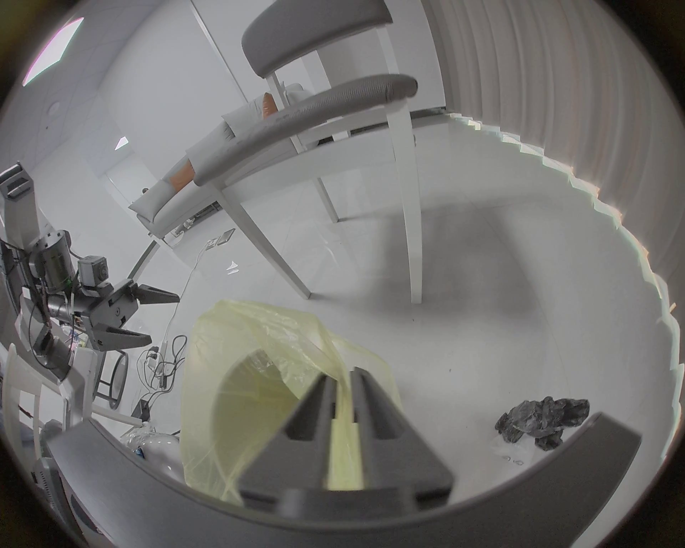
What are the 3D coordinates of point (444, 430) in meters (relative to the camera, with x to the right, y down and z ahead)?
(0.198, 0.300, 0.262)

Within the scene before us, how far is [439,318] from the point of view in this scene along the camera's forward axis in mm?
404

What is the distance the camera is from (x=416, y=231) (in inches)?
10.65

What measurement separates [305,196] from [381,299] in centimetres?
85.8

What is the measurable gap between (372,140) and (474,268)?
0.44m

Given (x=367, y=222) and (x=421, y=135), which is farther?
(x=421, y=135)

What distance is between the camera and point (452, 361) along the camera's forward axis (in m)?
0.34

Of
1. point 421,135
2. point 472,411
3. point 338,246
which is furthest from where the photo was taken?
point 421,135

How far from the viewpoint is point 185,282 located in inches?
39.79

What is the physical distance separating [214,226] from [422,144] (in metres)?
1.81

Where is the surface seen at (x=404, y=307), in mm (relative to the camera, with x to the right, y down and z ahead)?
(157, 83, 452)

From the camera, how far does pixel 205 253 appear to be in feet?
3.74

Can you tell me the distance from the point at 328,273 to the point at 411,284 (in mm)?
299

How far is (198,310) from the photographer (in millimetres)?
767

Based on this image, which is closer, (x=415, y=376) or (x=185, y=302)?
(x=415, y=376)

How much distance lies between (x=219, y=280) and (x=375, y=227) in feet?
2.61

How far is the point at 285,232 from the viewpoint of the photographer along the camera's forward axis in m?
0.88

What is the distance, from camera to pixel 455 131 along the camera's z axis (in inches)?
43.49

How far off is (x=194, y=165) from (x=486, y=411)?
2886 millimetres

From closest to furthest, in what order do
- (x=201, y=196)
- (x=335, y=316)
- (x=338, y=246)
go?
(x=335, y=316)
(x=338, y=246)
(x=201, y=196)

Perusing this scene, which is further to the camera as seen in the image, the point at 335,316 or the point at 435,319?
the point at 335,316

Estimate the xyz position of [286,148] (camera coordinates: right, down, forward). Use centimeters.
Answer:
(-42.6, -96.9, 122.9)

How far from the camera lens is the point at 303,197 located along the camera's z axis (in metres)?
1.06
